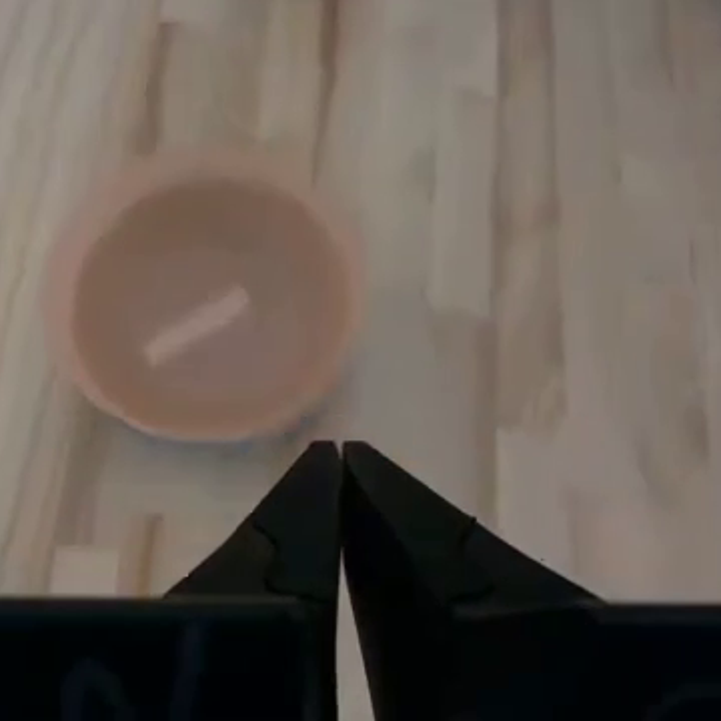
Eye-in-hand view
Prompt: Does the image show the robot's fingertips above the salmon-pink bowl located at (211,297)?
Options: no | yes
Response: no

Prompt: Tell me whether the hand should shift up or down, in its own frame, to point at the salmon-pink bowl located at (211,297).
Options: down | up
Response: down

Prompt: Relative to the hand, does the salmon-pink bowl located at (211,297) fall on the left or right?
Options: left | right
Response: left

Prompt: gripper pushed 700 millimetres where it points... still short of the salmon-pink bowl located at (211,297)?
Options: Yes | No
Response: No

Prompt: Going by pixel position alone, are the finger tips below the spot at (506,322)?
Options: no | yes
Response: yes

